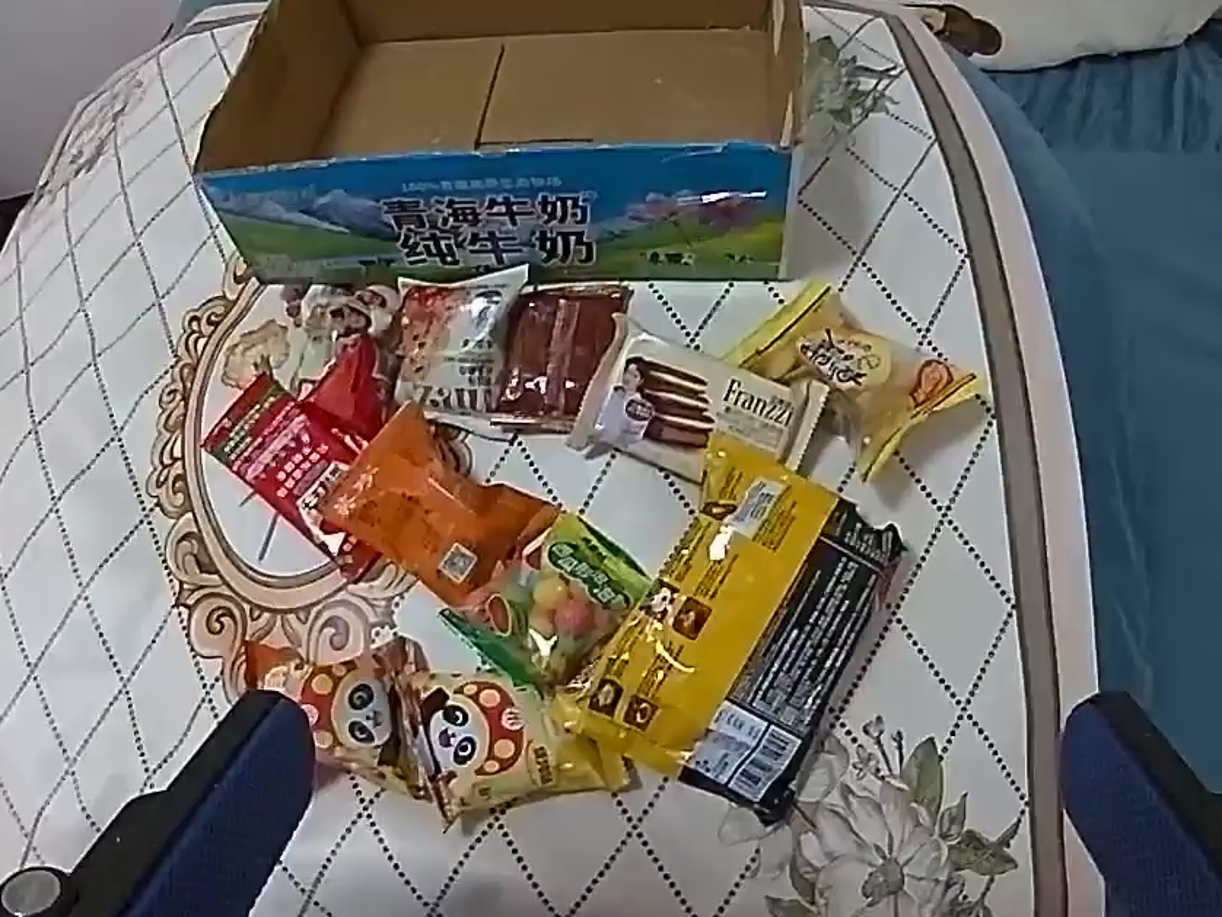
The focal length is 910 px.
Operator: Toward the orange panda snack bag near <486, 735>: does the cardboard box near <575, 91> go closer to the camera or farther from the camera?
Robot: closer
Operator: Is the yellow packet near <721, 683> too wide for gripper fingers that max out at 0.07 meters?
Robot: yes
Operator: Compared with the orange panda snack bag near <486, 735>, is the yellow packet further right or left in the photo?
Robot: right
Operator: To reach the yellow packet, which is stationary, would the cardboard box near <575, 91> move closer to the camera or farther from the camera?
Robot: closer
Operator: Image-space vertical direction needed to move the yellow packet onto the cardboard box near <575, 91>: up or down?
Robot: up
